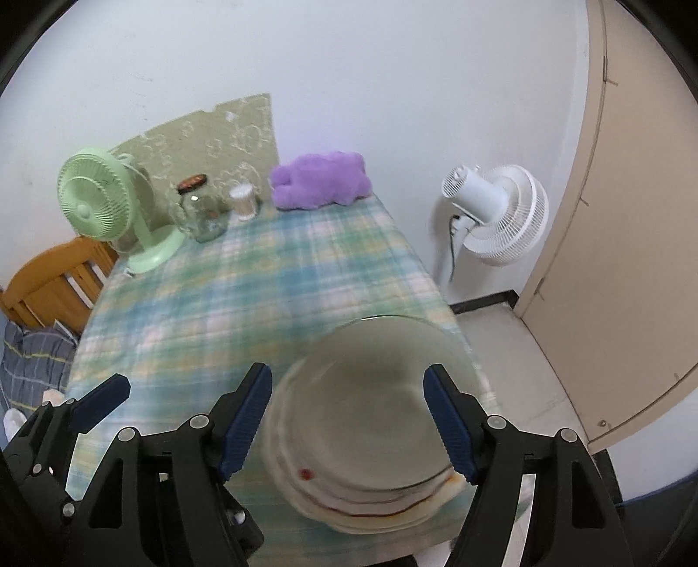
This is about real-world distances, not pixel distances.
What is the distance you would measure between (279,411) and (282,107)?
0.595m

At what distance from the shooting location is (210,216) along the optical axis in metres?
0.501

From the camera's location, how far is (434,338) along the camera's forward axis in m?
0.190

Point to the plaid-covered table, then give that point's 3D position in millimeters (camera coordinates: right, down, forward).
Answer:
(244, 305), at (-159, 11, 400)

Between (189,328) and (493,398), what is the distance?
44.4cm

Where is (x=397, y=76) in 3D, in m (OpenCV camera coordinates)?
(0.118, -0.525, 0.465)

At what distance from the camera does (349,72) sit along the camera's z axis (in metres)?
0.446

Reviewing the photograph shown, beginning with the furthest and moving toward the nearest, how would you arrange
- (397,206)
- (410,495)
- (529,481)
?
(397,206) → (529,481) → (410,495)

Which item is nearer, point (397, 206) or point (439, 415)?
point (439, 415)

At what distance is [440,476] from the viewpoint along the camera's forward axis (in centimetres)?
18.4

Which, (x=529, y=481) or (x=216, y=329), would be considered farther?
(x=216, y=329)

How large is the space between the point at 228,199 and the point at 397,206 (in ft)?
1.548

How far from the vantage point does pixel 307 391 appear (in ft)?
0.593

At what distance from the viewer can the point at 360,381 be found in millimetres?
194

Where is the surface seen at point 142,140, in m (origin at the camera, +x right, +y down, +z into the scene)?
(-0.490, -0.378, 0.418)

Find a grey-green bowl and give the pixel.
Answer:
[371, 406]

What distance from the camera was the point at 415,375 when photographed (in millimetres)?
194

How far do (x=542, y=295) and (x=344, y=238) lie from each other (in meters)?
1.067

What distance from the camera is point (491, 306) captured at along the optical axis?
1292 mm
